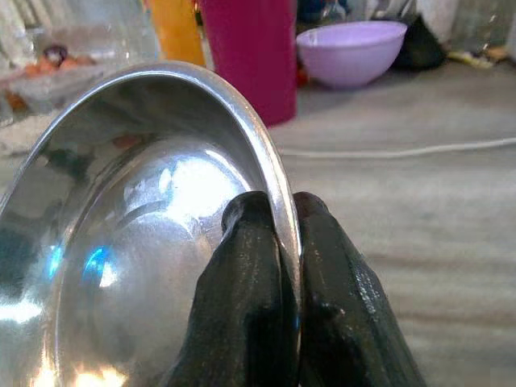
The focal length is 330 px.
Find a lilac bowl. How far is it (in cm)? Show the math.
Location: (347, 54)
Opposite edges: (303, 60), (400, 49)
Size in pixels = √((400 − 303)² + (60 − 49)²) = 98 px
Real size ≈ 10.7 cm
Distance from the camera = focal length × real size / size in pixels = 330 × 10.7 / 98 = 36.0 cm
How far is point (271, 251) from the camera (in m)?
0.065
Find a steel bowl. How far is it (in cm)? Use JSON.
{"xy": [115, 201], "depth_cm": 15.5}
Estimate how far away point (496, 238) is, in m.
0.169
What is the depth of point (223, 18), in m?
0.272
